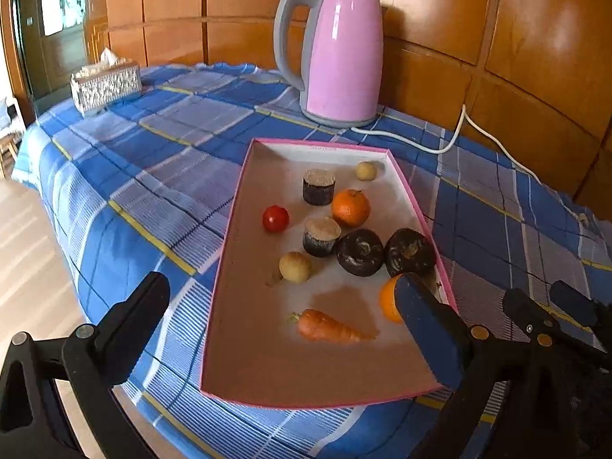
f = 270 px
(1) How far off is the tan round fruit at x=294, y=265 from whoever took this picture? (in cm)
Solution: Approx. 20.6 cm
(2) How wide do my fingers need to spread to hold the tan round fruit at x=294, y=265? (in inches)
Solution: Approx. 1.0 in
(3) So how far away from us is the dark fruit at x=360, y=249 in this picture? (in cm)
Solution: Approx. 21.8 cm
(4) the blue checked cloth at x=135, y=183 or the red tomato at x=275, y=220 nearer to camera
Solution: The red tomato
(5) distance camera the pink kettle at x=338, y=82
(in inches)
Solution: Approx. 15.5 in
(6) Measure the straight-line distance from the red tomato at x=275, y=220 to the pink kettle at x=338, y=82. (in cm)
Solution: Approx. 26.6 cm
